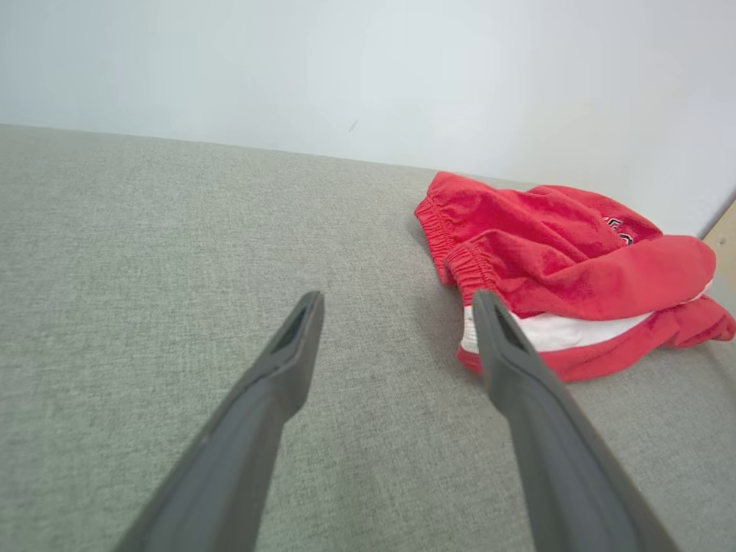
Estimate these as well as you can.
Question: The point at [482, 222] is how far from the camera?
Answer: 27.4 cm.

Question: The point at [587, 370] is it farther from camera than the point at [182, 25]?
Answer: No.

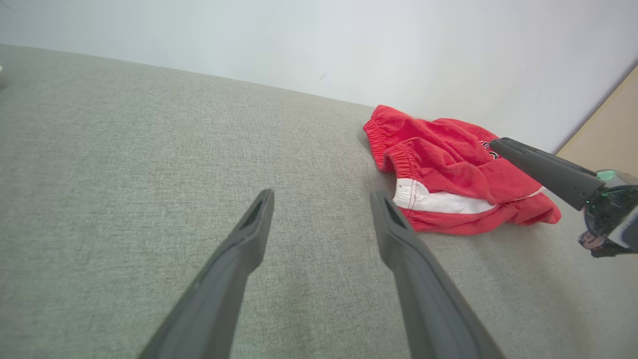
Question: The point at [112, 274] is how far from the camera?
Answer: 12.1 cm.

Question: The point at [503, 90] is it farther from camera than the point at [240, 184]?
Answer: Yes.

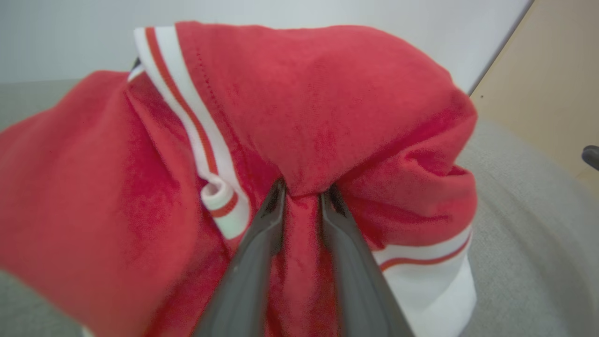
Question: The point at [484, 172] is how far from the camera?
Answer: 29.2 cm.

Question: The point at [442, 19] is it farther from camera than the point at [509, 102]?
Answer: No.

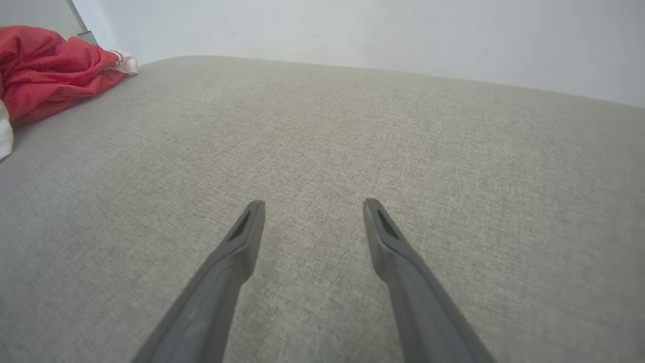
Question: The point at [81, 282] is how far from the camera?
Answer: 11.9 cm.

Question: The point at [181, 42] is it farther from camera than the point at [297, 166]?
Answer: Yes.

